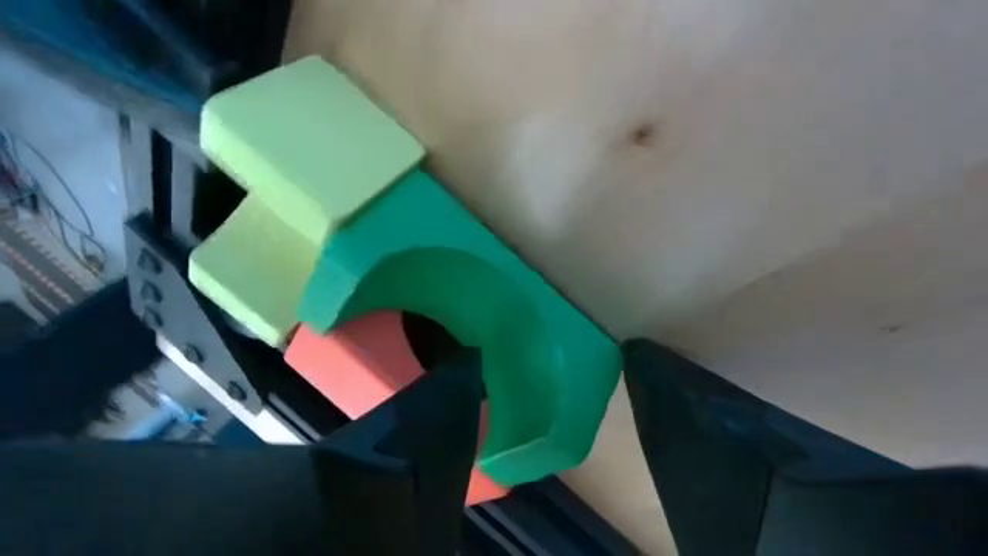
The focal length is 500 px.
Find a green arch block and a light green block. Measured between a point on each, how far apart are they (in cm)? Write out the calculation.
Green arch block: pixel (412, 257), depth: about 9.6 cm
Light green block: pixel (300, 138), depth: about 8.9 cm
Gap across the image: about 2.8 cm
Depth gap = 9.6 - 8.9 = 0.7 cm
Total distance = sqrt(gap across the image^2 + depth gap^2) = sqrt(2.8^2 + 0.7^2) = 2.9 cm
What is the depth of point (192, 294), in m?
0.144
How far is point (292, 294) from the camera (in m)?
0.117
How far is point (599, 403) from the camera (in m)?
0.107
